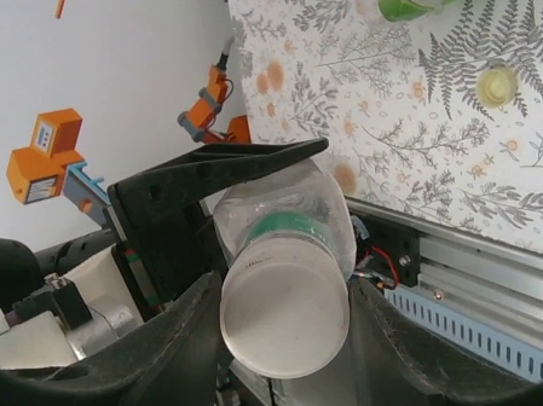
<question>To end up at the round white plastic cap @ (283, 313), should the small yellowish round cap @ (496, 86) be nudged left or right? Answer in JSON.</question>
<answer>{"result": "left"}</answer>
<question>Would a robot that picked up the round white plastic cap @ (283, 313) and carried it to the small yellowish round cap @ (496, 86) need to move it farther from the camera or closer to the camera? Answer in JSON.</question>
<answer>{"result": "farther"}</answer>
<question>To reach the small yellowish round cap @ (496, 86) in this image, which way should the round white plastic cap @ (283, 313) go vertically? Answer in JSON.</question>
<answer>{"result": "up"}</answer>
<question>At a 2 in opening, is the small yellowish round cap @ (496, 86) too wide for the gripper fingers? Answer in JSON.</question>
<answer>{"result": false}</answer>
